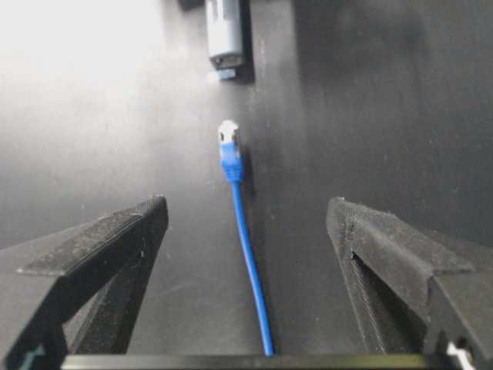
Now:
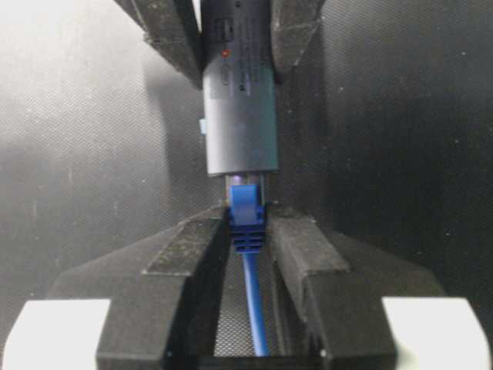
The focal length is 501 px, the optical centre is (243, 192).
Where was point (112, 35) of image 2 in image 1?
[145, 12]
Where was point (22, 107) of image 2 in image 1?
[87, 55]
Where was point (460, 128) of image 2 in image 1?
[357, 63]
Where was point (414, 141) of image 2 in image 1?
[330, 71]
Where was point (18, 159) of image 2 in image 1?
[83, 86]
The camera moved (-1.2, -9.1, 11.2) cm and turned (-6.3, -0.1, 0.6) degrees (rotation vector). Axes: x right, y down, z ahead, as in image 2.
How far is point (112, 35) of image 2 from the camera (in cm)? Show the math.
Same point in image 1: (145, 12)
Lens distortion: small
Corrected for the turn = (145, 12) rotated by (6.3, 0.1, -0.6) degrees = (139, -52)
Parallax in y = -52 - 35 = -87 px
Pixels from centre = -52 - 192 = -244 px
Depth = (focal length · move down - pixels from centre · move ahead) / parallax = (501 · (-9.1) - (-244) · 11.2) / (-87) = (-4559.1 - (-2732.8)) / (-87) = -1826.3 / (-87) = 21.0 cm
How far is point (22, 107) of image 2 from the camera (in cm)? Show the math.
Same point in image 1: (87, 55)
Lens distortion: small
Corrected for the turn = (87, 55) rotated by (6.3, 0.1, -0.6) degrees = (80, -4)
Parallax in y = -4 - 107 = -111 px
Pixels from centre = -4 - 192 = -196 px
Depth = (focal length · move down - pixels from centre · move ahead) / parallax = (501 · (-9.1) - (-196) · 11.2) / (-111) = (-4559.1 - (-2195.2)) / (-111) = -2363.9 / (-111) = 21.3 cm
